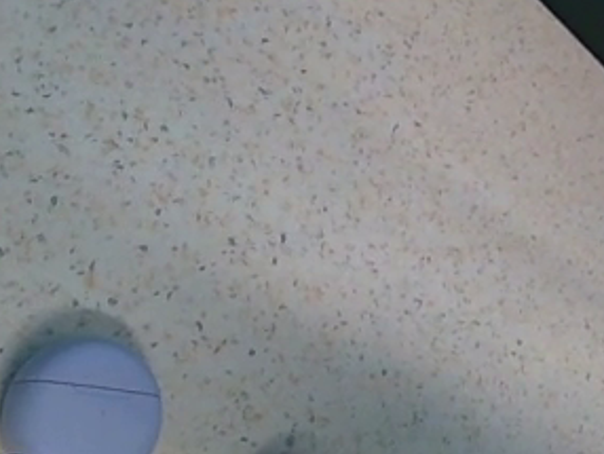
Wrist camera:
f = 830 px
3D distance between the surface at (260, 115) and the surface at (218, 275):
7.8 centimetres
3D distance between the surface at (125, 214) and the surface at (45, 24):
7.4 centimetres
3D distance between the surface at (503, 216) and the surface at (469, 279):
5.6 centimetres
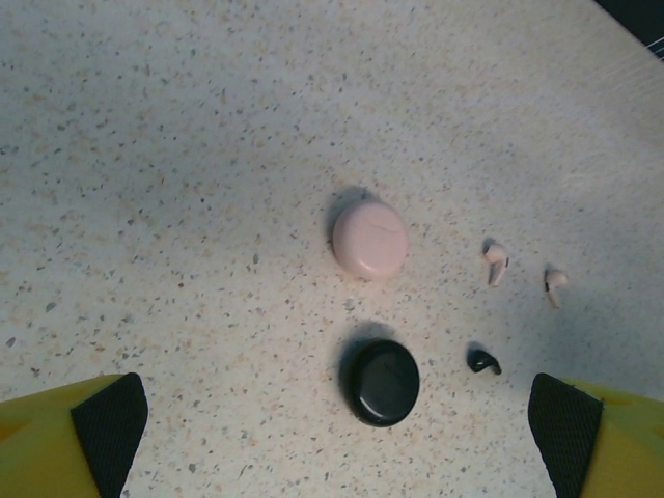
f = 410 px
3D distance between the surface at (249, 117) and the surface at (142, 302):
11.8 centimetres
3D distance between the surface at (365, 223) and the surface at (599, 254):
29.1 centimetres
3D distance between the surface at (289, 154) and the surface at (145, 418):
17.5 centimetres
